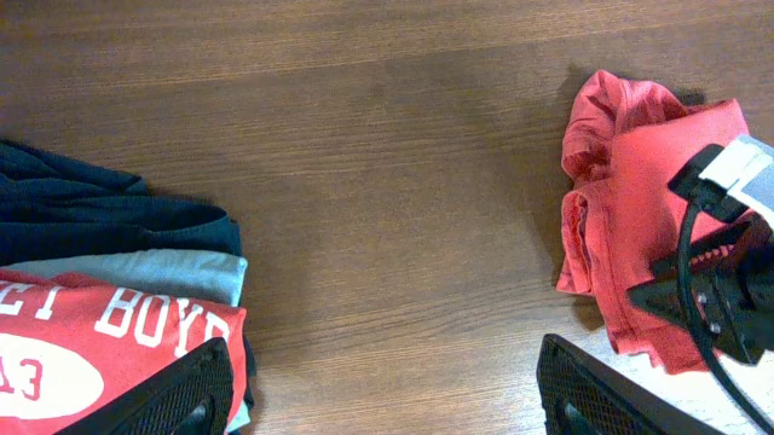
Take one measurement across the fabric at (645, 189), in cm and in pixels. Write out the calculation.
Physical size ≈ 25.7 cm
Edges: (617, 351), (663, 87)
Size in pixels = √((663 − 617)² + (351 − 87)²) = 268 px
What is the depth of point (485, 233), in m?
0.386
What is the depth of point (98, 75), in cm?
37.2
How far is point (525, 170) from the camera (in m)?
0.387
